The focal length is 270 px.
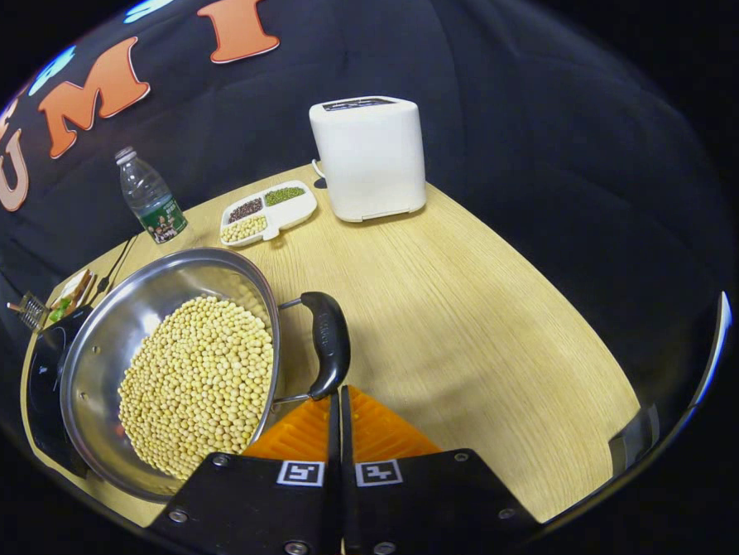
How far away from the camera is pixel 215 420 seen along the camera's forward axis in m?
0.151

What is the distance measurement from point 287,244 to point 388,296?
0.160 metres

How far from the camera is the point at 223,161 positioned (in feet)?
1.743

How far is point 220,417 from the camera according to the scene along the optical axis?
0.154m

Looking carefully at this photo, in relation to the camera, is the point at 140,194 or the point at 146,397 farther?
the point at 140,194

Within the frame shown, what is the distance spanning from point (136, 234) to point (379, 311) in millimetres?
748

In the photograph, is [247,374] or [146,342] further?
[146,342]

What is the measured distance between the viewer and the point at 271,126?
0.524m

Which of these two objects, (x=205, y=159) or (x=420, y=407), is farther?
(x=205, y=159)

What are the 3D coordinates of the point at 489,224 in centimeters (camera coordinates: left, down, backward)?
(-38.1, -18.3, -75.7)

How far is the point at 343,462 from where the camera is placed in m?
0.073

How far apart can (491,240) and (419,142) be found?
146 mm

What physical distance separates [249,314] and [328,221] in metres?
0.180

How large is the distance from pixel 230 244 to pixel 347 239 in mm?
163

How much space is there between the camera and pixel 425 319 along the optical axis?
21.4 centimetres

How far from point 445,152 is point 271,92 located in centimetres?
52.3

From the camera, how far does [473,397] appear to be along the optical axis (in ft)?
0.519

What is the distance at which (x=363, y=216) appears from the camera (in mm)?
310

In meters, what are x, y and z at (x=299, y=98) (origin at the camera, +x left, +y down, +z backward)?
(0.157, -0.510, -0.500)

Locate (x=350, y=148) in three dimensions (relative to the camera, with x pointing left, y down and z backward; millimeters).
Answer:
(16, -152, -246)

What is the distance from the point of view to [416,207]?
1.028ft

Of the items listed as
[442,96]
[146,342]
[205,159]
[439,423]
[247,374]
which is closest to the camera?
[439,423]

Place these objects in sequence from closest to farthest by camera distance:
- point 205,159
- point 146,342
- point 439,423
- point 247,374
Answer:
point 439,423, point 247,374, point 146,342, point 205,159
